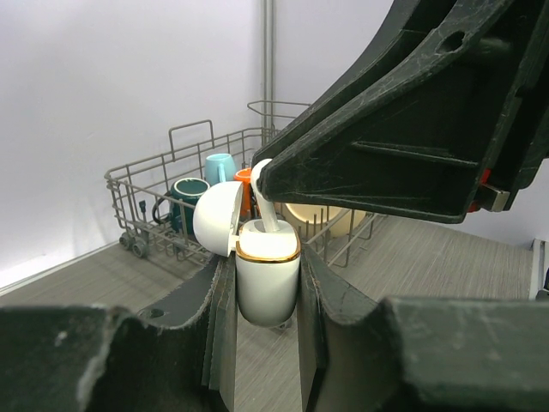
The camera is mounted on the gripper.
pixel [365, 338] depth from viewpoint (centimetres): 4.3
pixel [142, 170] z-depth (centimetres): 72.1
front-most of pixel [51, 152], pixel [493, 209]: pixel [493, 209]
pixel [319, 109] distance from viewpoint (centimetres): 14.1
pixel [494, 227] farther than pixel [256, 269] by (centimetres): 64.9
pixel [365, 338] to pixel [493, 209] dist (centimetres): 11.7
